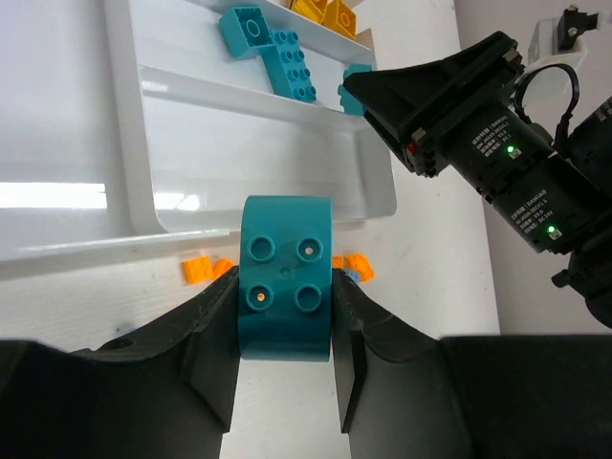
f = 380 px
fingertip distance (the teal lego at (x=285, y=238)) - 1.0 in
